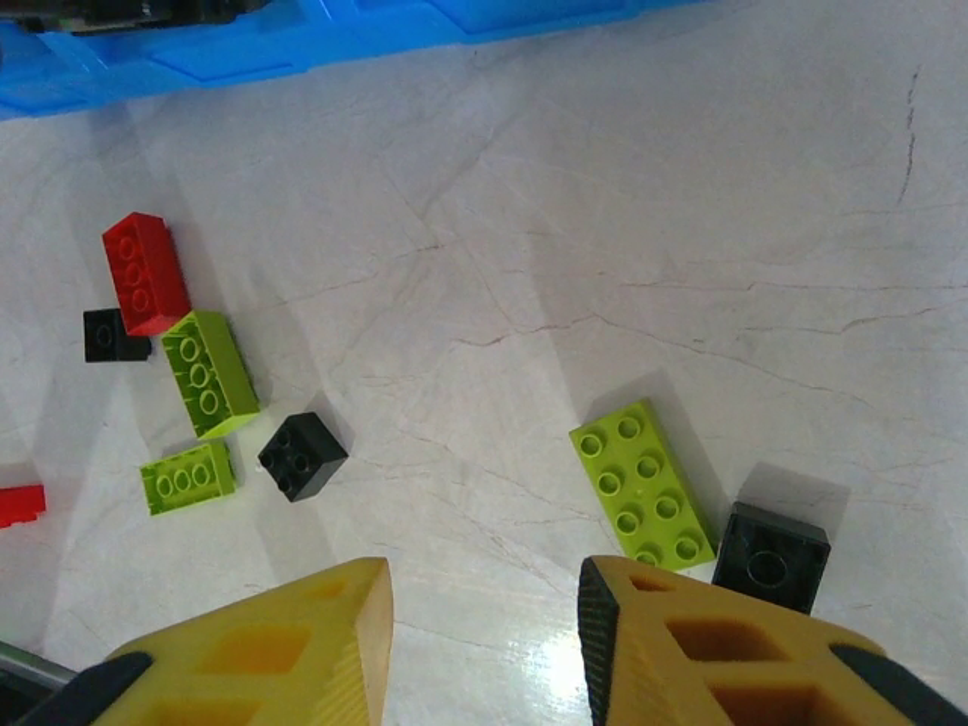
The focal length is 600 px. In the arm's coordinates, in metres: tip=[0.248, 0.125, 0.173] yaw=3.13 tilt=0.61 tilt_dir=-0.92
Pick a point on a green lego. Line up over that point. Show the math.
Green lego: pixel (643, 484)
Where the gripper would land: (637, 460)
Offset right in the image ≈ 0.001 m
Offset up in the image ≈ -0.009 m
Image right, in the arm's axes = (cos(yaw), sin(yaw)) = (cos(3.13), sin(3.13)) = (-1.000, 0.012)
Image up, in the arm's axes = (-sin(yaw), cos(yaw)) = (-0.012, -1.000)
Move = offset right · image right + offset up · image up = 0.001 · (-1.000, 0.012) + (-0.009) · (-0.012, -1.000) = (-0.001, 0.009) m
New position = tip + move = (0.248, 0.125) + (-0.001, 0.009) = (0.247, 0.134) m
Length of the move = √((-0.001)² + 0.009²) = 0.009 m
Already lined up (within 0.02 m)? 0.009 < 0.02, so yes
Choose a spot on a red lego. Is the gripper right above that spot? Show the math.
Red lego: pixel (144, 273)
Where the gripper would land: (637, 460)
Offset right in the image ≈ -0.275 m
Offset up in the image ≈ 0.093 m
Image right, in the arm's axes = (cos(yaw), sin(yaw)) = (cos(3.13), sin(3.13)) = (-1.000, 0.012)
Image up, in the arm's axes = (-sin(yaw), cos(yaw)) = (-0.012, -1.000)
Move = offset right · image right + offset up · image up = -0.275 · (-1.000, 0.012) + 0.093 · (-0.012, -1.000) = (0.274, -0.096) m
New position = tip + move = (0.248, 0.125) + (0.274, -0.096) = (0.522, 0.029) m
Length of the move = √(0.274² + (-0.096)²) = 0.290 m
Lined up (within 0.02 m)? 0.290 ≥ 0.02, so no
